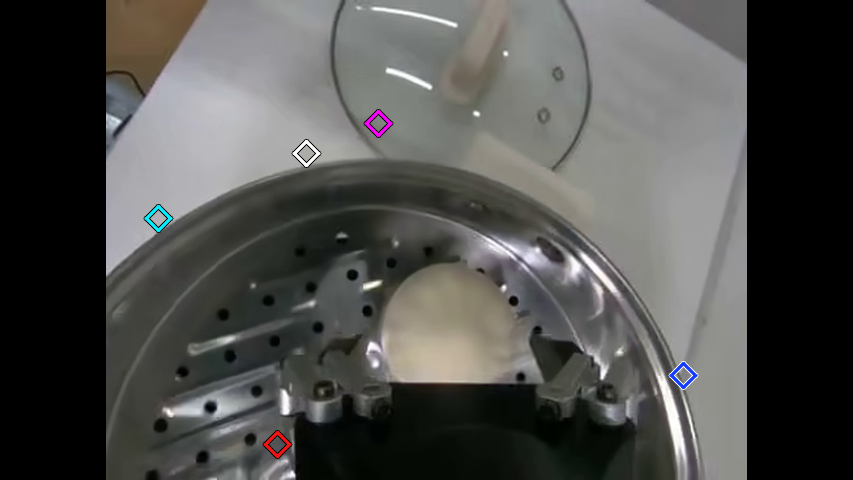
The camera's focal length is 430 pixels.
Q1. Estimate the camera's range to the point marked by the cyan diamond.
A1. About 15.1 inches.

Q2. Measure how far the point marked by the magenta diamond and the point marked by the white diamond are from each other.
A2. About 3.0 inches.

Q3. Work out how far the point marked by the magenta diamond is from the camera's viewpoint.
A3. About 17.0 inches.

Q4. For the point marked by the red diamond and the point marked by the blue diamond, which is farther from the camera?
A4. The point marked by the blue diamond.

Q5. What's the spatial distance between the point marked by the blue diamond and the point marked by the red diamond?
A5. About 16.6 inches.

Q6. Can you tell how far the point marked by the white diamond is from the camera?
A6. About 16.5 inches.

